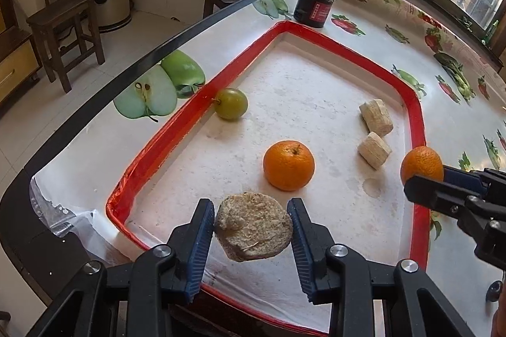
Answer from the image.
The orange at pixel x=288, y=160 has a width of 0.035 meters.
Going straight from the red-rimmed white tray at pixel x=306, y=84 to the green fruit at pixel x=182, y=69 covers 0.132 meters.
